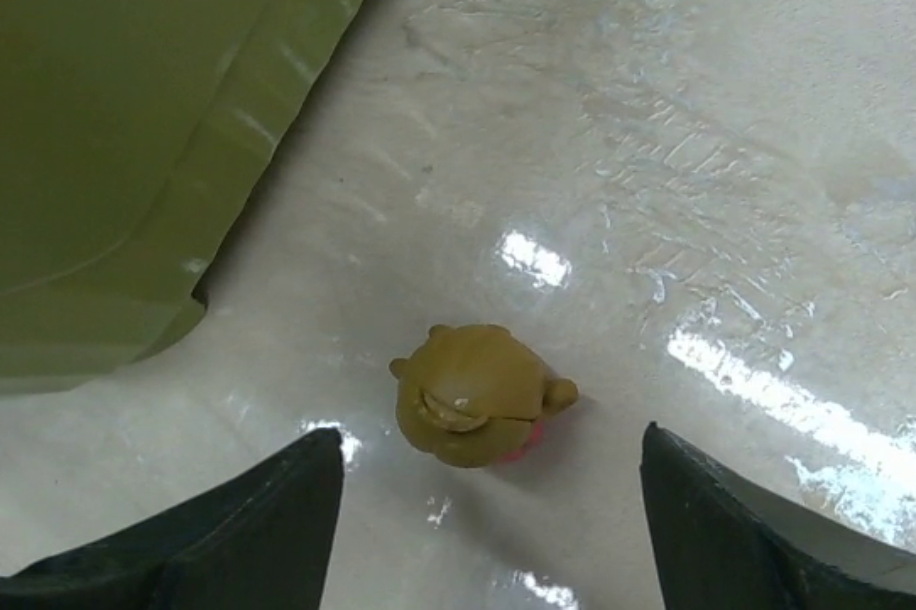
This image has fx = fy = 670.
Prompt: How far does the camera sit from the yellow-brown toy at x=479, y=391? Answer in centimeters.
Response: Approximately 15.2 cm.

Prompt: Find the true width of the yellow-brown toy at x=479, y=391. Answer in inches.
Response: I'd put it at 1.4 in.

